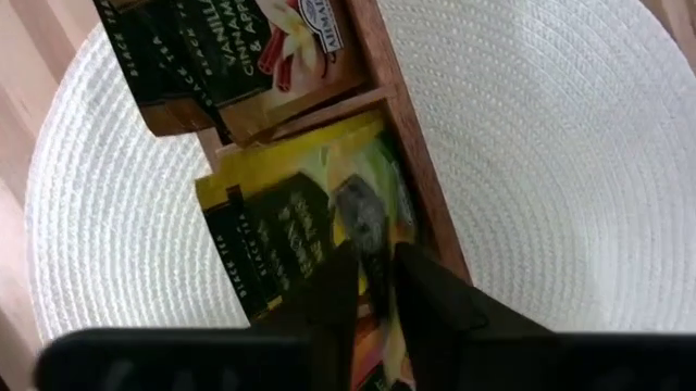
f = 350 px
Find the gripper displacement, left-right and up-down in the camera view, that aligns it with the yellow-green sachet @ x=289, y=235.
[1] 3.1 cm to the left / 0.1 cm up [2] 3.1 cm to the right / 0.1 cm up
1
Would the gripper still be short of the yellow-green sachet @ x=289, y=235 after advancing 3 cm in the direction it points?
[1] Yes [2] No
2
